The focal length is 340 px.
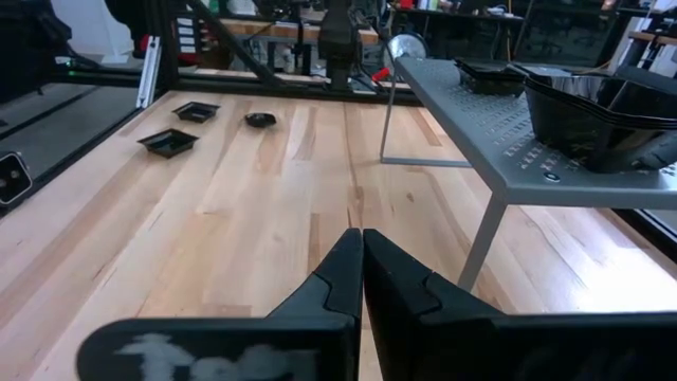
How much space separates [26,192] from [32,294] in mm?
165

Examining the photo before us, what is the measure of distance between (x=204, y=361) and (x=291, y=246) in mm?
322

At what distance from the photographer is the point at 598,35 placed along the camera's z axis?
11.564 ft

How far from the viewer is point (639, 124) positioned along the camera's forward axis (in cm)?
17.0

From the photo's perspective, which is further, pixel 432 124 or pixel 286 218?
pixel 432 124

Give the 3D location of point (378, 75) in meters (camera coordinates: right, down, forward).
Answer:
(0.098, -0.257, 0.768)

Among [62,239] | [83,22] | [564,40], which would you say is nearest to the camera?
[62,239]

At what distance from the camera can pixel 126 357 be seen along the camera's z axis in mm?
33

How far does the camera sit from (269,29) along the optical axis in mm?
1568

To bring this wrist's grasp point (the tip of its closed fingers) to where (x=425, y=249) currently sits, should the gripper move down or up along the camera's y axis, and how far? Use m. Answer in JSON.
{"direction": "down", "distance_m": 0.044}

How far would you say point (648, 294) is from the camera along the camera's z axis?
0.33 m

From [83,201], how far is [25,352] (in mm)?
193

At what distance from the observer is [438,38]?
356.2 cm

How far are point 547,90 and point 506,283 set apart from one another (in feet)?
0.66

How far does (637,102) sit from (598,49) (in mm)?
4486

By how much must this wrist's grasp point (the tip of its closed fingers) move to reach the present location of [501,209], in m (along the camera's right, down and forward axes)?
(0.084, -0.008, 0.084)

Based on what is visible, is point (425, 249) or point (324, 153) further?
point (324, 153)

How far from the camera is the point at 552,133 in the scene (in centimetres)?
21.7

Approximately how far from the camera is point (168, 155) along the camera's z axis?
0.48 meters

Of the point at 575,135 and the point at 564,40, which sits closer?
the point at 575,135

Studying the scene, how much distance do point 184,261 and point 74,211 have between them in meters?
0.16

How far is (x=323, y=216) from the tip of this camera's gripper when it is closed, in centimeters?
29.0

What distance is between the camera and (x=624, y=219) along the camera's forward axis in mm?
445

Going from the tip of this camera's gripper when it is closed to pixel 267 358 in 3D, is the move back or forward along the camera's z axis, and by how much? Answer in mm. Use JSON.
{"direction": "back", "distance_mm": 76}

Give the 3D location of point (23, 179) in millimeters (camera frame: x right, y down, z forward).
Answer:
(-346, -12, 376)

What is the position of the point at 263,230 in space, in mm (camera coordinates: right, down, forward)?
(-76, 43, 370)

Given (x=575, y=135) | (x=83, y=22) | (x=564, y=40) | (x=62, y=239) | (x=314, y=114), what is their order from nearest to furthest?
(x=575, y=135) < (x=62, y=239) < (x=314, y=114) < (x=83, y=22) < (x=564, y=40)
